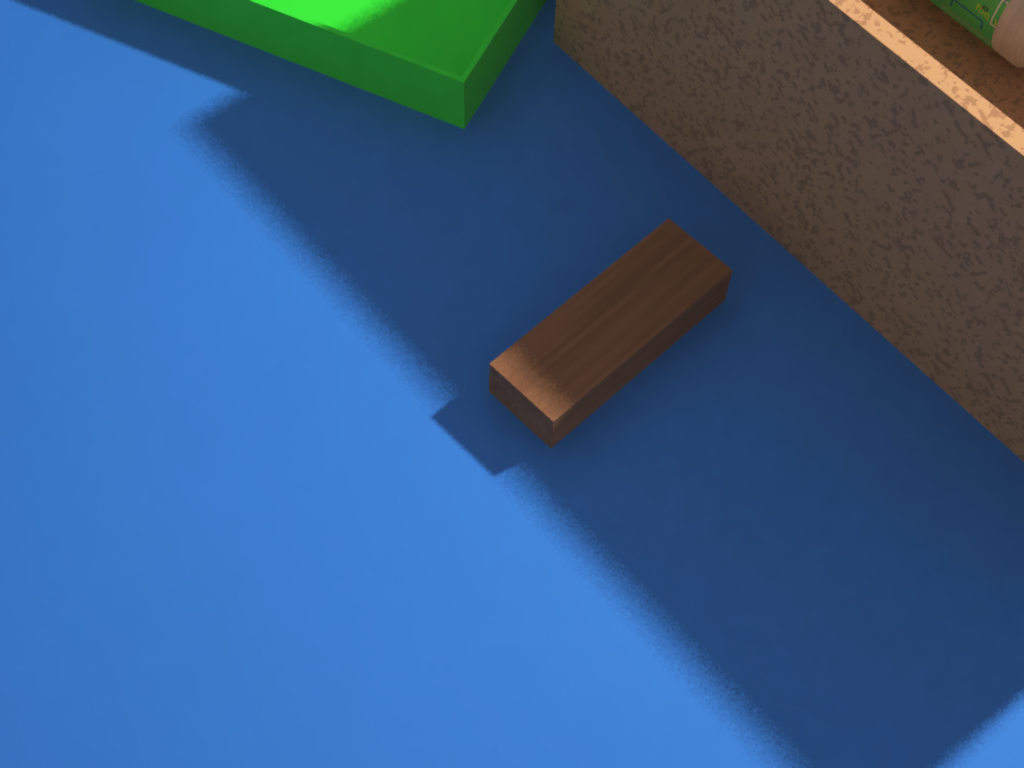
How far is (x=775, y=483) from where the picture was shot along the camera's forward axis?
0.525 meters

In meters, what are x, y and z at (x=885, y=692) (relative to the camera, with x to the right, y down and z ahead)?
(0.117, 0.097, 0.489)

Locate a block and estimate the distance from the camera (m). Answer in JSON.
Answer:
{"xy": [608, 332], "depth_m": 0.531}

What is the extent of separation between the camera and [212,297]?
557mm

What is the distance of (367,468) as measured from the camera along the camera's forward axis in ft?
1.720

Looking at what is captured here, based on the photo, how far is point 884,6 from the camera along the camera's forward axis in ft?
2.068

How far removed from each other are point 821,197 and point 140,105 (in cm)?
26.2

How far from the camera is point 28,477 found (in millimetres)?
520

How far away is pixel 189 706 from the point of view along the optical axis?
482 mm

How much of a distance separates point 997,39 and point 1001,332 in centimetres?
15.3

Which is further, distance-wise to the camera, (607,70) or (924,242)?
(607,70)

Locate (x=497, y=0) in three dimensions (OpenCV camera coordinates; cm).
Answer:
(-0.6, -15.5, 62.8)

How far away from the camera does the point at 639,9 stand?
559 millimetres

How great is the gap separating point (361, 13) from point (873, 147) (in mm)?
228

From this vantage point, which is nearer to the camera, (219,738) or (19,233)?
(219,738)

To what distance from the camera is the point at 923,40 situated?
0.622m

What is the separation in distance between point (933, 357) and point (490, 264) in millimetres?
160

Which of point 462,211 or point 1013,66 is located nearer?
point 462,211
